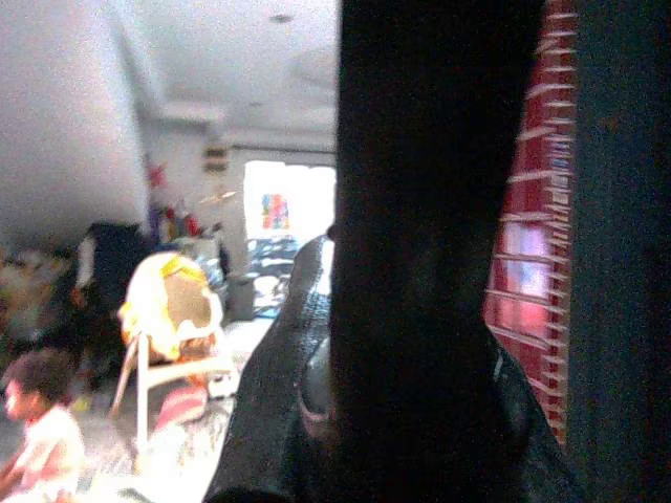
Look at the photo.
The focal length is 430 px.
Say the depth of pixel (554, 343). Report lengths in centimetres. 50.6 cm
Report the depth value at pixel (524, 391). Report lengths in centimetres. 6.6 cm
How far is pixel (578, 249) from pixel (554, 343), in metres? 0.119 m
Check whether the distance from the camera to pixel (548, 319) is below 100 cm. yep
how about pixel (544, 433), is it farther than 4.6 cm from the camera yep
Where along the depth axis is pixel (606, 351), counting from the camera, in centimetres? 47.9 cm
